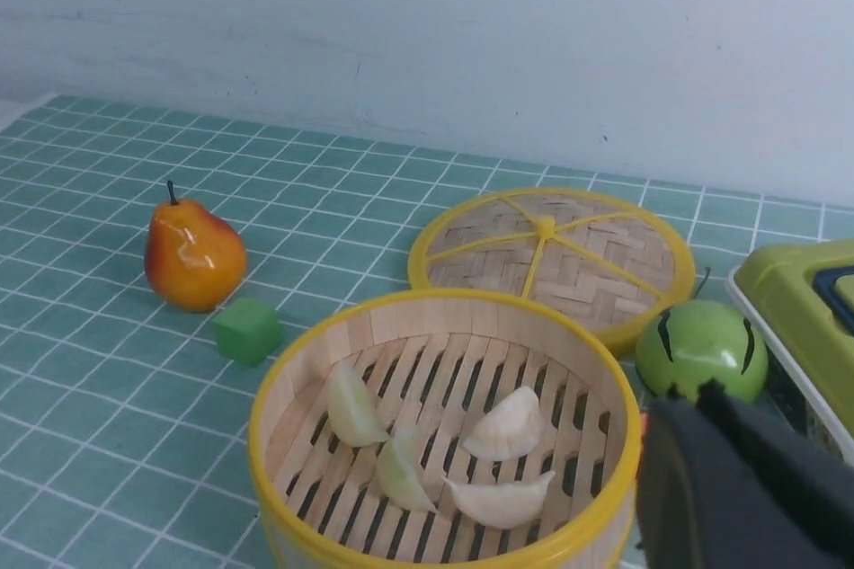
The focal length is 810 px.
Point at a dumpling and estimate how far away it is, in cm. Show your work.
Position in the image: (505, 435)
Opposite edges: (479, 458), (538, 406)
Size in pixels = √((538 - 479)² + (458 - 406)²) = 79 px
Physical size ≈ 4.7 cm
Depth = focal length × physical size / size in pixels = 810 × 4.7 / 79 = 48.2 cm
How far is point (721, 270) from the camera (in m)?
0.645
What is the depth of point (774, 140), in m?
0.704
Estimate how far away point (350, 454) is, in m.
0.498
